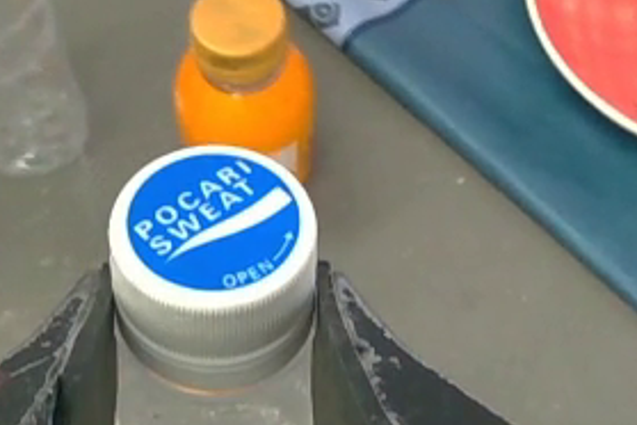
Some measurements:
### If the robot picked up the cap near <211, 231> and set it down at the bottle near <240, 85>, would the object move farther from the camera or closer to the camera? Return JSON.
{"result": "farther"}

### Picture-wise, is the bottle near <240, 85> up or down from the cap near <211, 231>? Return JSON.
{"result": "up"}

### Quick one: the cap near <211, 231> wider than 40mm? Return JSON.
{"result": false}

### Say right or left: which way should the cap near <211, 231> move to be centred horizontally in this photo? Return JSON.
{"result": "right"}

